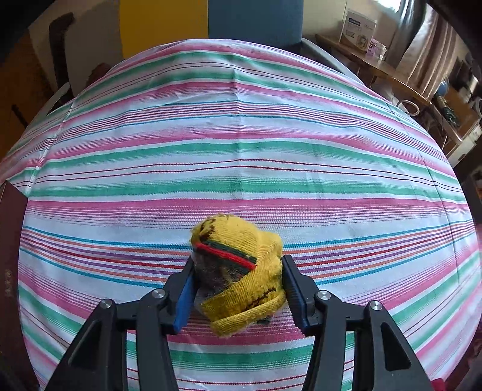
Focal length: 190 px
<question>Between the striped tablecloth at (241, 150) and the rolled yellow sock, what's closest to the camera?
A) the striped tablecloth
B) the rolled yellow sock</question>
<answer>B</answer>
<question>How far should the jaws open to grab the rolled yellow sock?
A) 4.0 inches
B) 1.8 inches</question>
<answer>B</answer>
